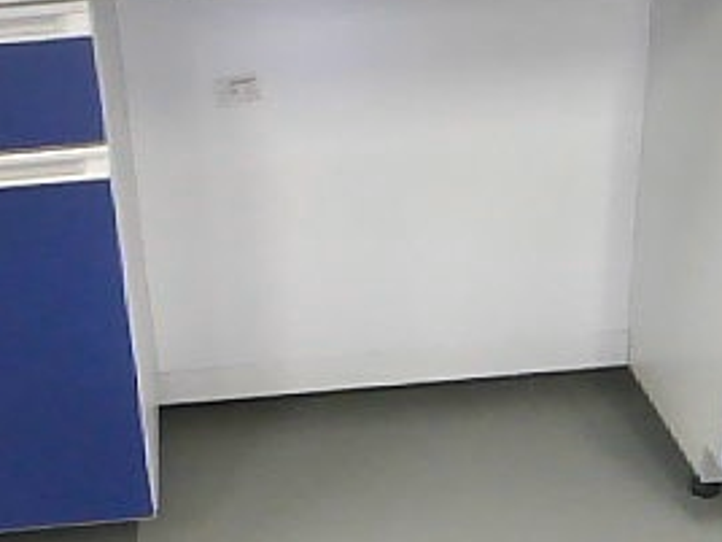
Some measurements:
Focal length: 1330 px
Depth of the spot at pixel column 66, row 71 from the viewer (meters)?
About 1.268 m
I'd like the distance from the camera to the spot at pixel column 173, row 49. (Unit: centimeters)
About 162.6 cm
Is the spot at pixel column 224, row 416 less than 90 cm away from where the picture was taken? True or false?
False
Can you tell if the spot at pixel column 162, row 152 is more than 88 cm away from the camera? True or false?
True
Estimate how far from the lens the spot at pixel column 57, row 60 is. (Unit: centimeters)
About 126.3 cm
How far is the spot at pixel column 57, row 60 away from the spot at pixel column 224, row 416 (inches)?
About 28.3 in
